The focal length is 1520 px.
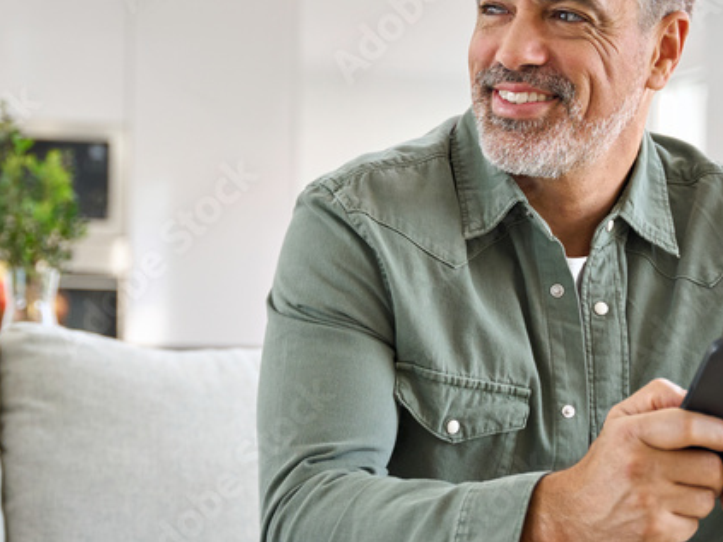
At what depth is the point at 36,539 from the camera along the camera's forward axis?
1906 mm

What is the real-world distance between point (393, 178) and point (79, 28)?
5.47 meters

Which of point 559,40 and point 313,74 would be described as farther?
point 313,74

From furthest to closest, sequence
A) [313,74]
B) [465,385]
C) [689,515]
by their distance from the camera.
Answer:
[313,74], [465,385], [689,515]

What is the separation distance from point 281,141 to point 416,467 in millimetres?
5719

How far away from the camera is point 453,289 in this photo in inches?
58.2

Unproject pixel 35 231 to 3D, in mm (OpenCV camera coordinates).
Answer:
(-603, -73, 2781)

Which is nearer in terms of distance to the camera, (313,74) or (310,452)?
(310,452)

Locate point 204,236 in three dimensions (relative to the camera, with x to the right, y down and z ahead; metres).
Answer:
(-0.72, -0.16, 6.93)

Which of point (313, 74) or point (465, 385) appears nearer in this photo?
point (465, 385)

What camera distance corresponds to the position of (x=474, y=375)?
144 centimetres

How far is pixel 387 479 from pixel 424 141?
44 centimetres

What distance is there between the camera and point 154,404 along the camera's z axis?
1993 mm

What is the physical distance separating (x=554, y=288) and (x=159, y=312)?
216 inches

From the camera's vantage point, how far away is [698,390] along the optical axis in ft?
3.69

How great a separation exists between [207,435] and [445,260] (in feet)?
2.08

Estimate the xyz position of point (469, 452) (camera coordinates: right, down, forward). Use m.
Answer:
(0.10, 0.17, 1.45)

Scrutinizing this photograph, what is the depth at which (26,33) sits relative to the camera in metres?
6.65

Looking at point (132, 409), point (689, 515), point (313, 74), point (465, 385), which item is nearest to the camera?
point (689, 515)

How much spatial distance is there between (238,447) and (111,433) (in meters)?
0.17

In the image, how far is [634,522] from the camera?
46.0 inches

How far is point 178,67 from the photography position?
6930mm

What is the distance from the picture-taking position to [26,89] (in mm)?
6665
